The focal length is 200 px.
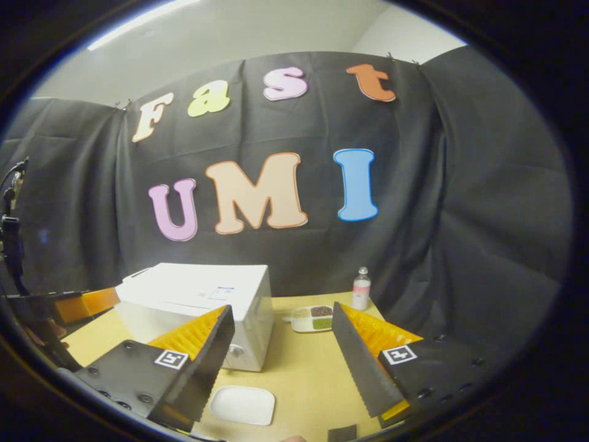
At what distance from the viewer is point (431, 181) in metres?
0.655

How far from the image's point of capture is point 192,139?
2.220ft

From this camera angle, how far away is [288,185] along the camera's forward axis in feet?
2.258

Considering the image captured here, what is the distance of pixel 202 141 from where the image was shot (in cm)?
67.8

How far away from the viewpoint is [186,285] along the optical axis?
16.72 inches

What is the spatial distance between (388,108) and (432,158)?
0.302 meters

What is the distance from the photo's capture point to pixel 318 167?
26.71 inches

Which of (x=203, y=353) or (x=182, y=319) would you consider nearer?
(x=203, y=353)

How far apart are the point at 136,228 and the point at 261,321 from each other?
82.0 cm

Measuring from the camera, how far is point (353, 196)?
2.271ft

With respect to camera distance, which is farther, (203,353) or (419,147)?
(419,147)

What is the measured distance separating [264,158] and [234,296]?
53.9cm

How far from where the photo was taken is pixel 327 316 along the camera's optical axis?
22.82 inches

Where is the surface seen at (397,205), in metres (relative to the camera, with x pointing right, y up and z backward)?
(0.400, 0.070, -0.678)

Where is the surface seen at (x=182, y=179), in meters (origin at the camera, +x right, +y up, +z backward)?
(-0.461, 0.200, -0.700)

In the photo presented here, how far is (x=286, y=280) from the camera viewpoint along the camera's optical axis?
0.747 metres

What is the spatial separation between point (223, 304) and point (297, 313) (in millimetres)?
364

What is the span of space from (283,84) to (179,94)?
1.713 ft

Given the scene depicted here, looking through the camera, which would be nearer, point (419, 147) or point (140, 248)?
point (419, 147)

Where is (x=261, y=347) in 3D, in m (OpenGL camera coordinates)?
(-0.075, -0.360, -0.388)

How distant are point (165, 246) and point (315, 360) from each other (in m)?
0.799

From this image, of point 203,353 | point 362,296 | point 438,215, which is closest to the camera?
point 203,353

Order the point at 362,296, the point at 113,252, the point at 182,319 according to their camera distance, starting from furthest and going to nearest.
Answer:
the point at 113,252 → the point at 362,296 → the point at 182,319
